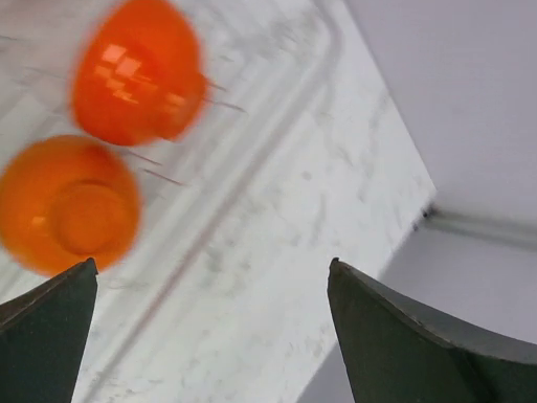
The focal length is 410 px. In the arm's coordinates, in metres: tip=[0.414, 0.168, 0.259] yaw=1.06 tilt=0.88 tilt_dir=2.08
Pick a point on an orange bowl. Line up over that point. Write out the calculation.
Orange bowl: at (67, 201)
Spot straight below the gripper: (88, 215)
Error right in the image ≈ -0.013 m
Error up in the image ≈ 0.011 m
Image right, in the arm's axes = (cos(yaw), sin(yaw)) = (cos(1.06), sin(1.06)) = (0.489, 0.872)
Image up, in the arm's axes = (-sin(yaw), cos(yaw)) = (-0.872, 0.489)
Move = error right × image right + error up × image up = -0.013 × (0.489, 0.872) + 0.011 × (-0.872, 0.489) = (-0.016, -0.006) m
Target = tip + move = (0.414, 0.168) + (-0.016, -0.006) = (0.398, 0.162) m
Distance to move = √((-0.016)² + (-0.006)²) = 0.017 m
Lined up before the move (within 0.02 m)? 0.017 < 0.02, so yes
